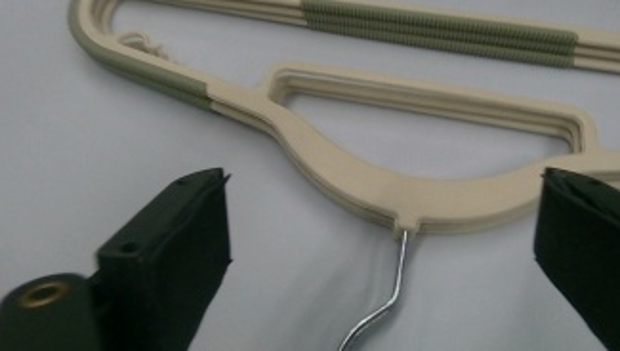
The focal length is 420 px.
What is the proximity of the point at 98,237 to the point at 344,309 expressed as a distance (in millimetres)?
108

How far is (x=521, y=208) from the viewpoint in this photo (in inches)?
6.68

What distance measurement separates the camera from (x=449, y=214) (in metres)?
0.167

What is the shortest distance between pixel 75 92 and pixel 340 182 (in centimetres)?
15.3

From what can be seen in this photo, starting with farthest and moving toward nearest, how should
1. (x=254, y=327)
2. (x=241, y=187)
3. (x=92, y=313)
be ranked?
1. (x=241, y=187)
2. (x=254, y=327)
3. (x=92, y=313)

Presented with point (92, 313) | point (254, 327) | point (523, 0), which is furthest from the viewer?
point (523, 0)

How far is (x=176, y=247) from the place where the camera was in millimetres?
75

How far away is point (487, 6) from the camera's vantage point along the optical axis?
24.3 centimetres

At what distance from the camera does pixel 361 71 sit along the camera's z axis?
0.694 ft

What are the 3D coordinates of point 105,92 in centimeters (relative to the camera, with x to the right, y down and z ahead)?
(-10.7, -4.4, 22.5)

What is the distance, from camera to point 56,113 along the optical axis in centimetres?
21.9

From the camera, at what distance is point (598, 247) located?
0.242 feet

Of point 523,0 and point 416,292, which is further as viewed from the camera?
point 523,0

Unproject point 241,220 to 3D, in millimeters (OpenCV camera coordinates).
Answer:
(-29, 19, 181)

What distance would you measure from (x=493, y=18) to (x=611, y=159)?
0.098 metres

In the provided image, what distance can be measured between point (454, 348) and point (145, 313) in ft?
0.392

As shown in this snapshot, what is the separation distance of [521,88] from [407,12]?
0.248 feet

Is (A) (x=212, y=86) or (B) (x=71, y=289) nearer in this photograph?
(B) (x=71, y=289)

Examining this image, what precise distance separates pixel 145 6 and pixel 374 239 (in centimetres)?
20.5

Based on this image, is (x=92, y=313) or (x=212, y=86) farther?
(x=212, y=86)

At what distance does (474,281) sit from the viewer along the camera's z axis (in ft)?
0.525

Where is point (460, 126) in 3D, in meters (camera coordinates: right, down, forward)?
(0.074, -0.024, 0.198)

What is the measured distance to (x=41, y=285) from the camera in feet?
0.233
